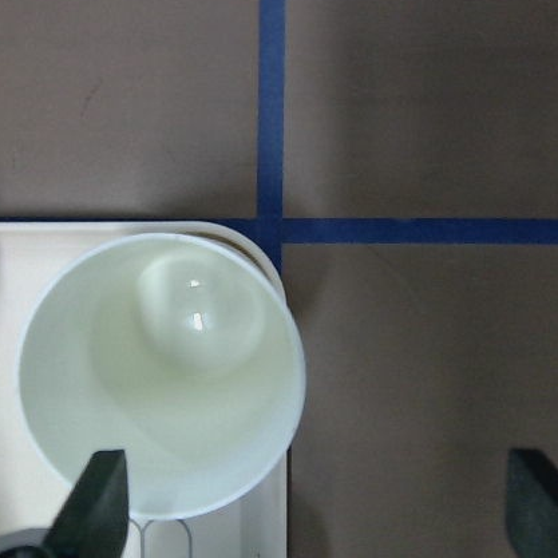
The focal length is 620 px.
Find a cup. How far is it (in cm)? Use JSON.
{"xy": [159, 351], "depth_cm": 24.5}
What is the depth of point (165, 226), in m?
0.237
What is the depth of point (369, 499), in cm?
25.3
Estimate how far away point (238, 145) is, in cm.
23.7
